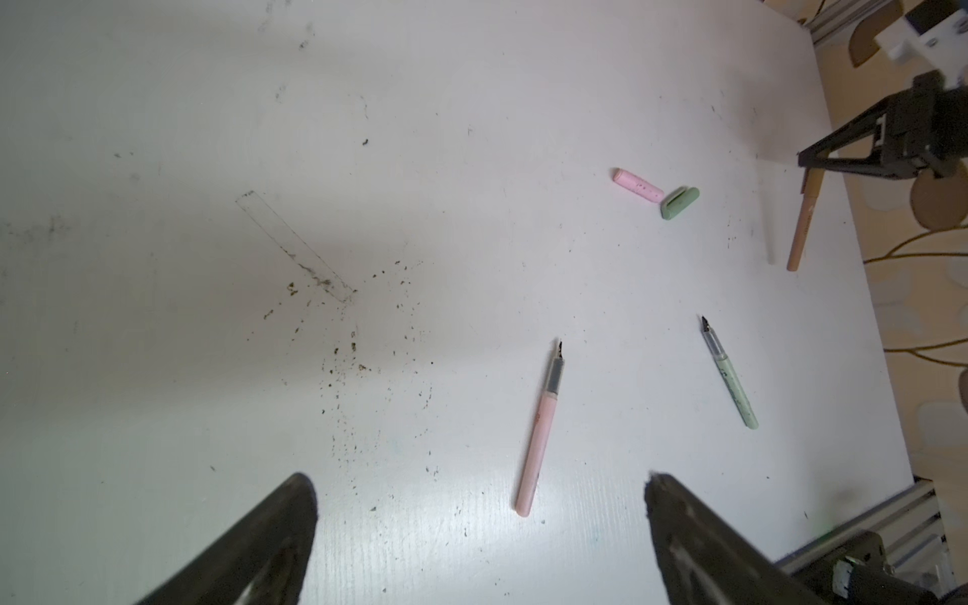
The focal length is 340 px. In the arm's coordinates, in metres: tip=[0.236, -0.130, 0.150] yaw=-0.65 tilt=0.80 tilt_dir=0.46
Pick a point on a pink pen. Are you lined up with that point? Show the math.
Pink pen: at (537, 440)
Where the gripper would land if lowered straight down: (390, 435)
Error right in the image ≈ 0.106 m
Error up in the image ≈ -0.009 m
Image right, in the arm's axes = (cos(yaw), sin(yaw)) = (cos(-0.65), sin(-0.65)) = (0.796, -0.605)
Image up, in the arm's axes = (-sin(yaw), cos(yaw)) = (0.605, 0.796)
Move = error right · image right + error up · image up = 0.106 · (0.796, -0.605) + (-0.009) · (0.605, 0.796) = (0.079, -0.071) m
New position = tip + move = (0.236, -0.130) + (0.079, -0.071) = (0.315, -0.201) m
Distance to move = √(0.079² + (-0.071)²) = 0.106 m
Lined up (within 0.02 m)? 0.106 ≥ 0.02, so no
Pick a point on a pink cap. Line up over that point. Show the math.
Pink cap: at (638, 184)
Where the gripper would land if lowered straight down: (390, 435)
Error right in the image ≈ 0.226 m
Error up in the image ≈ 0.210 m
Image right, in the arm's axes = (cos(yaw), sin(yaw)) = (cos(-0.65), sin(-0.65)) = (0.796, -0.605)
Image up, in the arm's axes = (-sin(yaw), cos(yaw)) = (0.605, 0.796)
Move = error right · image right + error up · image up = 0.226 · (0.796, -0.605) + 0.210 · (0.605, 0.796) = (0.307, 0.030) m
New position = tip + move = (0.236, -0.130) + (0.307, 0.030) = (0.543, -0.100) m
Distance to move = √(0.307² + 0.030²) = 0.308 m
Lined up before the move (within 0.02 m)? 0.308 ≥ 0.02, so no
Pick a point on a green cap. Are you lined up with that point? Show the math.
Green cap: at (679, 203)
Where the gripper would land if lowered straight down: (390, 435)
Error right in the image ≈ 0.285 m
Error up in the image ≈ 0.203 m
Image right, in the arm's axes = (cos(yaw), sin(yaw)) = (cos(-0.65), sin(-0.65)) = (0.796, -0.605)
Image up, in the arm's axes = (-sin(yaw), cos(yaw)) = (0.605, 0.796)
Move = error right · image right + error up · image up = 0.285 · (0.796, -0.605) + 0.203 · (0.605, 0.796) = (0.350, -0.011) m
New position = tip + move = (0.236, -0.130) + (0.350, -0.011) = (0.586, -0.141) m
Distance to move = √(0.350² + (-0.011)²) = 0.350 m
Lined up (within 0.02 m)? 0.350 ≥ 0.02, so no
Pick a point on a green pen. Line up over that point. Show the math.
Green pen: at (730, 377)
Where the gripper would land if lowered straight down: (390, 435)
Error right in the image ≈ 0.340 m
Error up in the image ≈ 0.035 m
Image right, in the arm's axes = (cos(yaw), sin(yaw)) = (cos(-0.65), sin(-0.65)) = (0.796, -0.605)
Image up, in the arm's axes = (-sin(yaw), cos(yaw)) = (0.605, 0.796)
Move = error right · image right + error up · image up = 0.340 · (0.796, -0.605) + 0.035 · (0.605, 0.796) = (0.292, -0.178) m
New position = tip + move = (0.236, -0.130) + (0.292, -0.178) = (0.528, -0.308) m
Distance to move = √(0.292² + (-0.178)²) = 0.342 m
Lined up before the move (within 0.02 m)? 0.342 ≥ 0.02, so no
